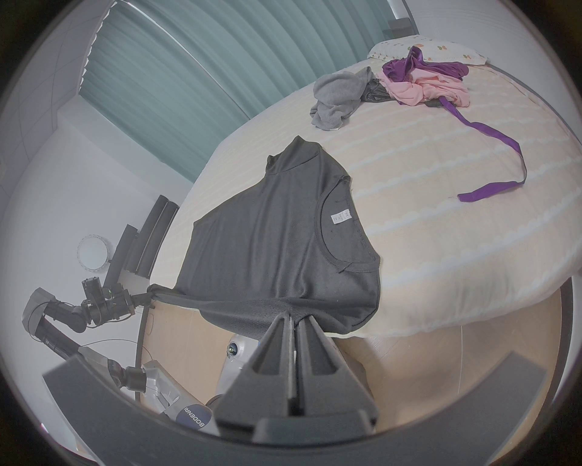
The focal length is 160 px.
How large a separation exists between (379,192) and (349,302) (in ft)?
0.599

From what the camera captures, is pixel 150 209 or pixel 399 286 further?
pixel 150 209

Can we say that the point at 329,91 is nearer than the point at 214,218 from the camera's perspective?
Yes

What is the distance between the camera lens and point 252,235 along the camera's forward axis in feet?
1.186

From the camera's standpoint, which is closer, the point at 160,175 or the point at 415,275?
the point at 415,275

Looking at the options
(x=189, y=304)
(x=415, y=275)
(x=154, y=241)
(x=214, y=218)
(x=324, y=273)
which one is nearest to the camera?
(x=415, y=275)

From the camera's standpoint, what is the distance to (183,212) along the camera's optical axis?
0.855 meters

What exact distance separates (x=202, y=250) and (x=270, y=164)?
35.2cm

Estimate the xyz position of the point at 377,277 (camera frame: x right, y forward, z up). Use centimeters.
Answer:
(11.2, 18.2, -5.7)

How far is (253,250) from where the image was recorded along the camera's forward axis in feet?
1.101

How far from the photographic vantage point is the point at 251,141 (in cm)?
76.2

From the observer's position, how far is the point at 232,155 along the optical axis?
2.710ft

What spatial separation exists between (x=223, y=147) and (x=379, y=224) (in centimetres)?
138.0

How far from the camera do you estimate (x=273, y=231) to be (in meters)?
0.329

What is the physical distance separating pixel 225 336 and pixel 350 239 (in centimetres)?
96.6

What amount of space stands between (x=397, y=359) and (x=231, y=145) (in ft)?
4.759

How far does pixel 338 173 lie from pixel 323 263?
189 mm

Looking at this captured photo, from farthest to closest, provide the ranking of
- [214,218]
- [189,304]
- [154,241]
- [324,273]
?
1. [154,241]
2. [214,218]
3. [189,304]
4. [324,273]

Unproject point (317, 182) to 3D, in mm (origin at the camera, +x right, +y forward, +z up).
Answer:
(57, 323, 106)

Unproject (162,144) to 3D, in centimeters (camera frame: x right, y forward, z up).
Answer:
(-185.2, 167.9, 127.2)

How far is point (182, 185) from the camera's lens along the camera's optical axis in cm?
227.1

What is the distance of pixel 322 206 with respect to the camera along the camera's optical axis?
0.290 metres

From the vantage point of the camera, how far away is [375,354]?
41.1 cm
